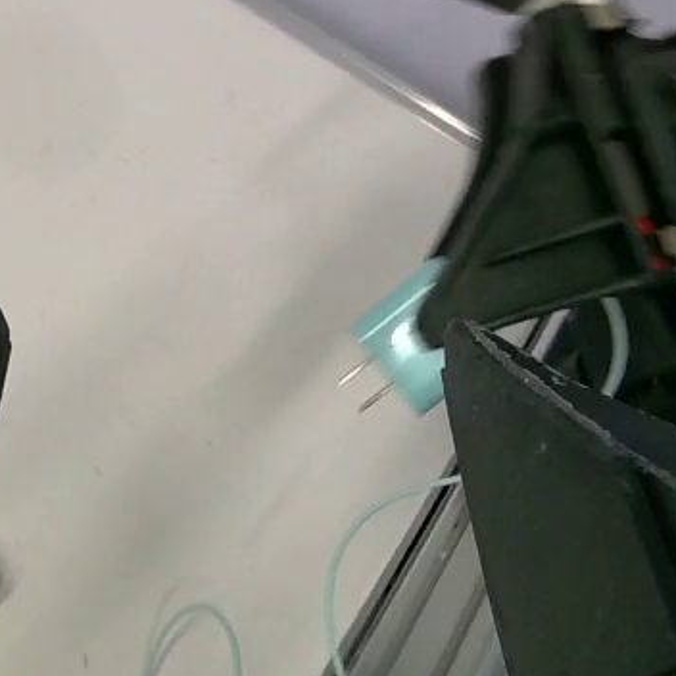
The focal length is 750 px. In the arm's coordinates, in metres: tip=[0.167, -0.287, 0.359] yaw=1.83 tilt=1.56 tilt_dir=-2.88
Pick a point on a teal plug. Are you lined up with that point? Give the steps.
Teal plug: pixel (386, 333)
Where the gripper would land if lowered straight down: (109, 656)
Error right in the picture ≈ 0.072 m
Error up in the picture ≈ 0.064 m
Picture right, in the arm's axes = (cos(yaw), sin(yaw)) = (cos(1.83), sin(1.83)) = (-0.256, 0.967)
Picture up, in the arm's axes = (-sin(yaw), cos(yaw)) = (-0.967, -0.256)
Move = error right × picture right + error up × picture up = 0.072 × (-0.256, 0.967) + 0.064 × (-0.967, -0.256) = (-0.080, 0.053) m
Goal = tip + move = (0.167, -0.287) + (-0.080, 0.053) = (0.087, -0.234) m
Distance to move = √((-0.080)² + 0.053²) = 0.096 m
Lined up (within 0.02 m)? 0.096 ≥ 0.02, so no
